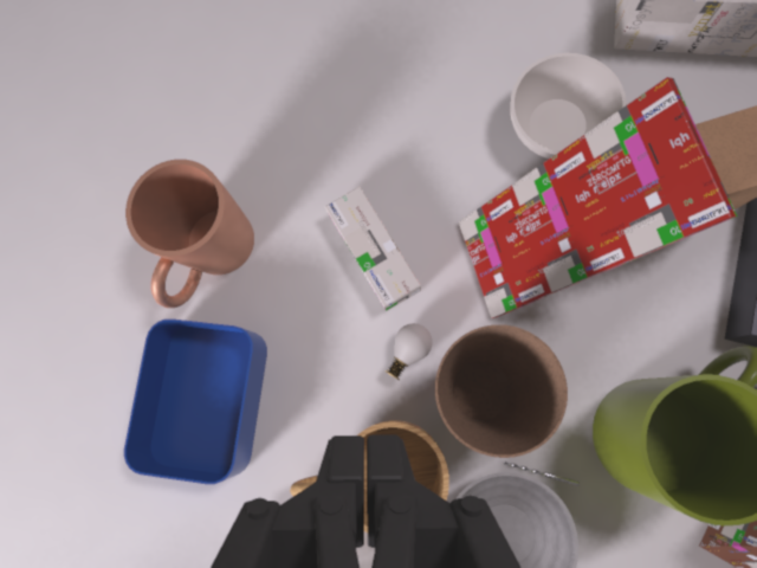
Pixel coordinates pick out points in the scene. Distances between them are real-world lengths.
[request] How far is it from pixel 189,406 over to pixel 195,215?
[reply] 16.2 cm
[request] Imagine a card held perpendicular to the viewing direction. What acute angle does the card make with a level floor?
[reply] 12 deg
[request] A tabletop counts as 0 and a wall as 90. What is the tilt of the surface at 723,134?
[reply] 0 deg
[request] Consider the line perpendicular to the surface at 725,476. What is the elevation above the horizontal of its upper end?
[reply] 0 deg
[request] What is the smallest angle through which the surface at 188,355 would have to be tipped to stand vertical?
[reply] 90 deg
